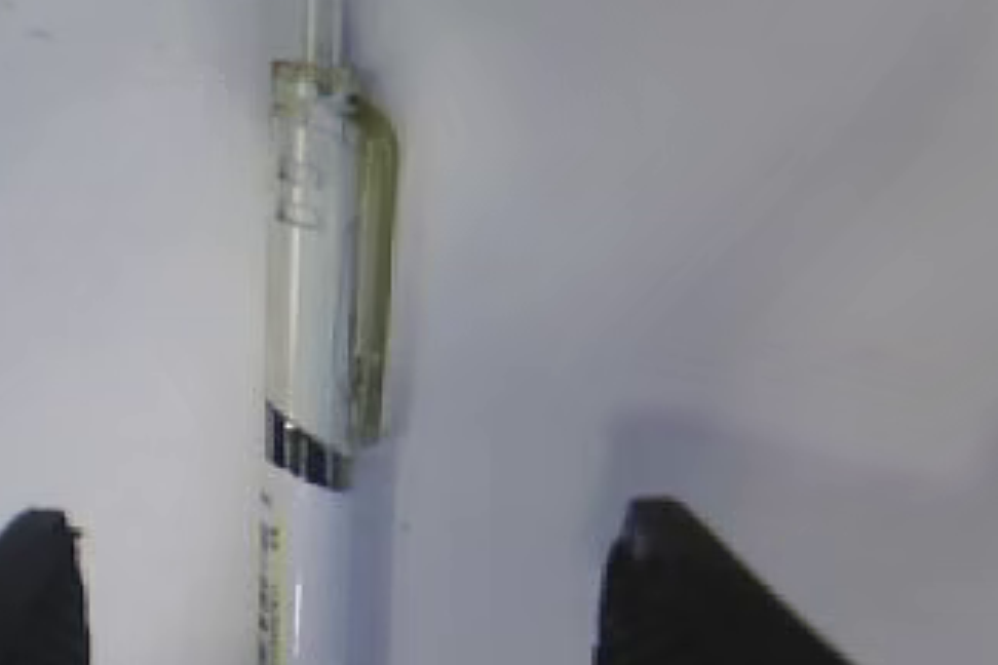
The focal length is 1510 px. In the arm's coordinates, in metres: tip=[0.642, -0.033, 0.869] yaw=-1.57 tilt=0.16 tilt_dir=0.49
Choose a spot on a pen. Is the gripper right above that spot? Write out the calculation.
Pen: at (331, 137)
Spot straight below the gripper: (364, 288)
Offset right in the image ≈ -0.004 m
Offset up in the image ≈ 0.019 m
Image right, in the arm's axes = (cos(yaw), sin(yaw)) = (cos(-1.57), sin(-1.57)) = (0.001, -1.000)
Image up, in the arm's axes = (-sin(yaw), cos(yaw)) = (1.000, 0.001)
Move = offset right × image right + offset up × image up = -0.004 × (0.001, -1.000) + 0.019 × (1.000, 0.001) = (0.019, 0.004) m
Target = tip + move = (0.642, -0.033) + (0.019, 0.004) = (0.661, -0.029) m
Distance to move = √(0.019² + 0.004²) = 0.019 m
Lined up (within 0.02 m)? 0.019 < 0.02, so yes
